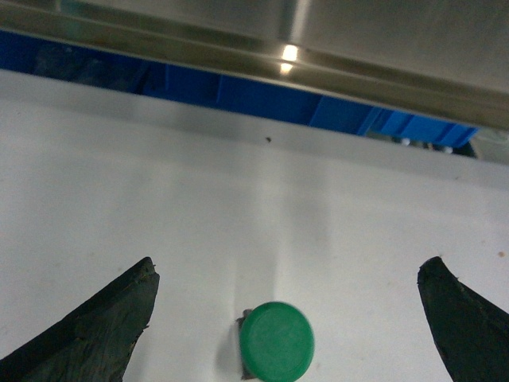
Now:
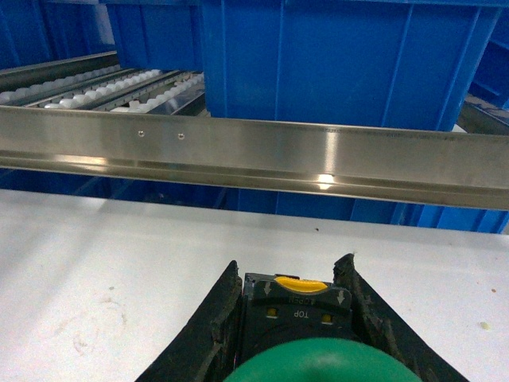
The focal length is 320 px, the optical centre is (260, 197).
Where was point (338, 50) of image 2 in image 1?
out of view
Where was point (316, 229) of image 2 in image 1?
[268, 139]
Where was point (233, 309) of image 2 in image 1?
on the gripper
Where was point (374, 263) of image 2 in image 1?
[349, 204]
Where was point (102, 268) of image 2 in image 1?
out of view
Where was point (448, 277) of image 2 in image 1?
[448, 231]
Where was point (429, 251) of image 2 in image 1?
[427, 189]
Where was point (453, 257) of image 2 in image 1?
[458, 200]
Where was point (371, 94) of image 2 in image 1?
out of view
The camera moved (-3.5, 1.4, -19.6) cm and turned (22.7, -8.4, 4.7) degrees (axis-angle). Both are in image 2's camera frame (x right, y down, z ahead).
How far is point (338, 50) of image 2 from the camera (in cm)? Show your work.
Same point in image 1: out of view, so can't triangulate
Depth: about 36.0 cm
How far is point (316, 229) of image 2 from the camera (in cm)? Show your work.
Same point in image 1: (268, 139)
Lens distortion: small
Without the rotation = (268, 139) rotated by (-22.7, 8.4, -4.7) degrees = (317, 265)
Parallax in y = 265 - 229 = 36 px
Pixels from centre = 265 - 197 = 68 px
Depth = (focal length * move down - pixels from centre * move ahead) / parallax = (320 * 1.4 - 68 * (-19.6)) / 36 = (448 - (-1332.8)) / 36 = 1780.8 / 36 = 49.5 cm
